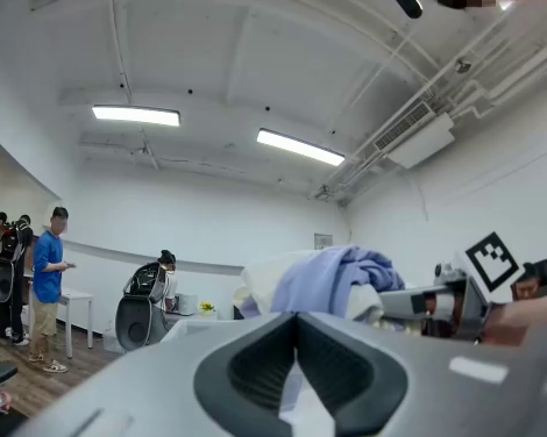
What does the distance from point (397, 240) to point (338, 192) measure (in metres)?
1.515

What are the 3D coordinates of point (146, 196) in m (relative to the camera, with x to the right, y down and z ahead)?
(-2.180, -0.377, 2.685)

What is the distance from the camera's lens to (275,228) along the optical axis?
10.316 ft

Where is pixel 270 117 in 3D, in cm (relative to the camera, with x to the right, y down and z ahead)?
(-5.8, -140.8, 227.6)

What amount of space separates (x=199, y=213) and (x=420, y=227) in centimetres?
347.9

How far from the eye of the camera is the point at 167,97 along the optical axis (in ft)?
6.292

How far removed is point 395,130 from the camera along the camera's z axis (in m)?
1.745

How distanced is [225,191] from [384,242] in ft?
9.630

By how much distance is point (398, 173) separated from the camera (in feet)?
8.311

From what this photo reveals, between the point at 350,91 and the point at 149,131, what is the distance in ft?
9.801

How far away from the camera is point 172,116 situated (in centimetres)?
165.4

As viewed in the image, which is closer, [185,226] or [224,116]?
[224,116]

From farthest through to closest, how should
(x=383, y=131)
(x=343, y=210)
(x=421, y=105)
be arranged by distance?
1. (x=343, y=210)
2. (x=383, y=131)
3. (x=421, y=105)

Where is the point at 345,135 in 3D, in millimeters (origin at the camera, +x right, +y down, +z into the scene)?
(1091, -1310, 2457)

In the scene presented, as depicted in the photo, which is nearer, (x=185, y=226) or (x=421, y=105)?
(x=421, y=105)

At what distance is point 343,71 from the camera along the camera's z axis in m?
1.616

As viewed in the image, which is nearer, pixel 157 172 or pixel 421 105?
pixel 421 105

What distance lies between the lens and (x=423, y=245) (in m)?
1.965

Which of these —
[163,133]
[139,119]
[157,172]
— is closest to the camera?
[139,119]

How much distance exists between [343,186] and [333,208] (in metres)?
0.677

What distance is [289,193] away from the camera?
3.475 meters

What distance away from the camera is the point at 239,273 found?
2.769m

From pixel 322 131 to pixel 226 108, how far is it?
142.0 centimetres
